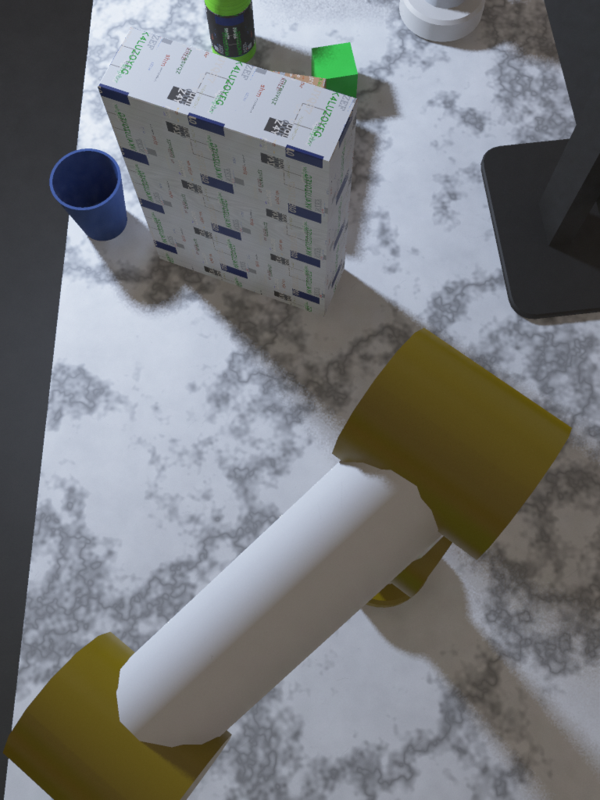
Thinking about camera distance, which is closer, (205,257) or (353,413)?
(353,413)

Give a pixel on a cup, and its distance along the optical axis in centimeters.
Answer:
(89,188), 93.4 centimeters

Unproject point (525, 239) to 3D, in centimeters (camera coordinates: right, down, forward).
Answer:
(25.3, -18.0, 92.8)

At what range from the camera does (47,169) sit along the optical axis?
2.004 metres

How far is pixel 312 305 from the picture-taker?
2.934 feet

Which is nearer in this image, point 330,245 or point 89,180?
point 330,245

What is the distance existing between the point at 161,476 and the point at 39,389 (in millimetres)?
1064

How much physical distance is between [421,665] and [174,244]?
499 mm

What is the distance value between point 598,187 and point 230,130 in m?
0.387

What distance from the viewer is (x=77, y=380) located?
2.927 feet

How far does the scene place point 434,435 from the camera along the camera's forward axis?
0.330 meters

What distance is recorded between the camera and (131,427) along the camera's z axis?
2.870 ft

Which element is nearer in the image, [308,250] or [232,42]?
[308,250]

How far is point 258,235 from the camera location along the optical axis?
79.3cm

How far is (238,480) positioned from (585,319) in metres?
0.417

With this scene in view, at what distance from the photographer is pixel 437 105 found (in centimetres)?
99.8

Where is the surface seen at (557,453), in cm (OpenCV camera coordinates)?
(10.2, 2.1, 32.7)

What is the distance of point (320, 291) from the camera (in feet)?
2.809
